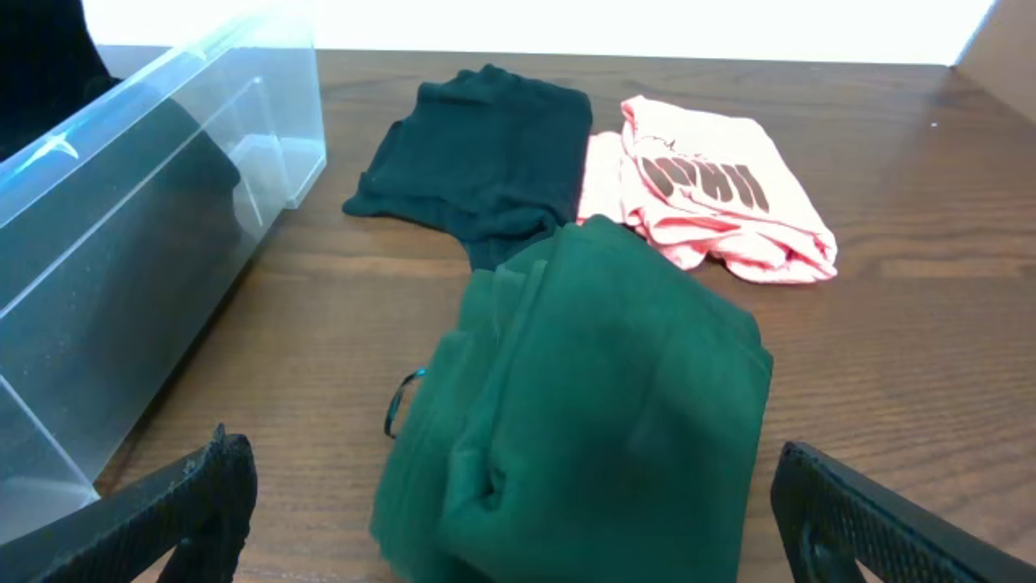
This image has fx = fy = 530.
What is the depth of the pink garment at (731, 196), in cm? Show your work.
Real span ≈ 15.5 cm
Endpoints: (587, 167), (817, 214)
Span in the image = √((817 − 587)² + (214 − 167)²) = 235 px
Depth = focal length × real span / span in the image = 530 × 15.5 / 235 = 35.0 cm
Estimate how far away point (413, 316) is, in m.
0.297
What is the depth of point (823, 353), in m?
0.290
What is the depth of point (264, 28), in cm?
26.2
